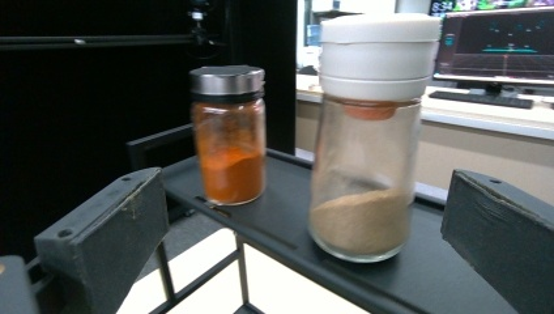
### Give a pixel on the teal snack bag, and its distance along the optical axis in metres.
I can't find the teal snack bag in this picture.

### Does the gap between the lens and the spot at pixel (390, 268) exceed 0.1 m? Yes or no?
yes

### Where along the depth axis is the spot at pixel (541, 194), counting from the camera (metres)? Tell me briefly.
Maybe 1.188 m.

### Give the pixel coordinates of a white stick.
I can't tell, because I don't see any white stick.

